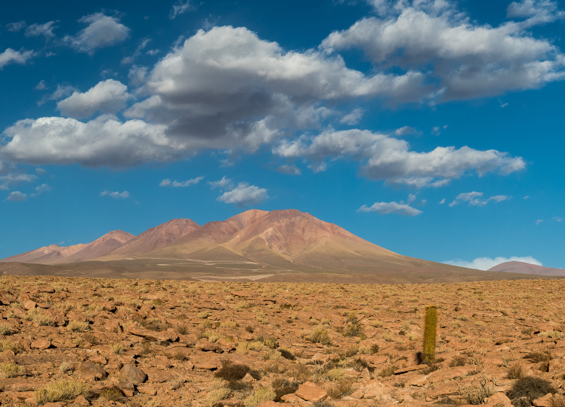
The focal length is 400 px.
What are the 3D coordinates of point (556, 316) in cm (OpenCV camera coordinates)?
(1924, 794, 2823)

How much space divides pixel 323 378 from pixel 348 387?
1.54 meters

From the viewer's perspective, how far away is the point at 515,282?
5856 cm

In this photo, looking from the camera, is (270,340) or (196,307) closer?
(270,340)

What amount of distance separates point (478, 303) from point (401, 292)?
371 inches

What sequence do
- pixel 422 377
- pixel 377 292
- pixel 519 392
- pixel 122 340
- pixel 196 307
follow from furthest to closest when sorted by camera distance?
1. pixel 377 292
2. pixel 196 307
3. pixel 122 340
4. pixel 422 377
5. pixel 519 392

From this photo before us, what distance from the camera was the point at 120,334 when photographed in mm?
17109

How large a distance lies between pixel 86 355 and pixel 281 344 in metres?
8.95

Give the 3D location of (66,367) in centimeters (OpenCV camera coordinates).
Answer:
(-684, 519, 1269)

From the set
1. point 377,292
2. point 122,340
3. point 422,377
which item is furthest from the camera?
point 377,292

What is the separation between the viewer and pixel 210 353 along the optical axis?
16.6m

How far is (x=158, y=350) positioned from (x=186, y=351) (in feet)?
3.68

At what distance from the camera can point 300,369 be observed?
49.7 feet

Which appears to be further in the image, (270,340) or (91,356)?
(270,340)

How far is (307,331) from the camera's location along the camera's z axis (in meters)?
22.0

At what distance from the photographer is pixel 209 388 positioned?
13.1 metres

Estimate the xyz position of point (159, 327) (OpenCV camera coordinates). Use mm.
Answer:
(-5824, 5887, 19031)

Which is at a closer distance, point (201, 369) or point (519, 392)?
point (519, 392)

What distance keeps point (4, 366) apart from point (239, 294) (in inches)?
795

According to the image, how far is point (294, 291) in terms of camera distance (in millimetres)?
38688

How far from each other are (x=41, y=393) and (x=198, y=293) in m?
21.5

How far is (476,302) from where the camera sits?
35.3 m

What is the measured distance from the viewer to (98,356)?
1430cm
